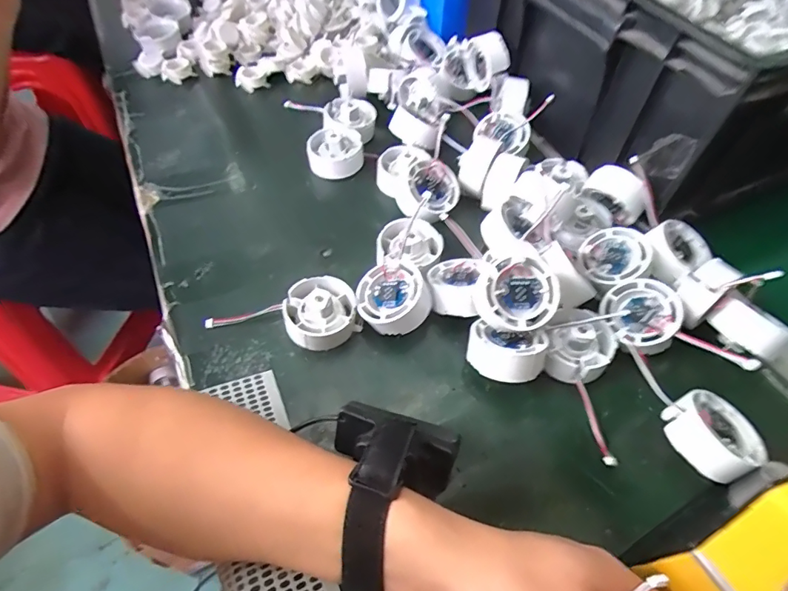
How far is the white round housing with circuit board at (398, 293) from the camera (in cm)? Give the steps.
Endpoints: (355, 296), (431, 296)
Actual size ≈ 5.9 cm
Size in the image = 431 - 355 = 76 px
Focal length ≈ 470 px
Depth = focal length · actual size / size in the image = 470 · 5.9 / 76 = 36.5 cm
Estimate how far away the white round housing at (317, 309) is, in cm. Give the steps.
Endpoints: (281, 313), (358, 313)
Actual size ≈ 5.9 cm
Size in the image = 358 - 281 = 77 px
Depth = focal length · actual size / size in the image = 470 · 5.9 / 77 = 36.0 cm
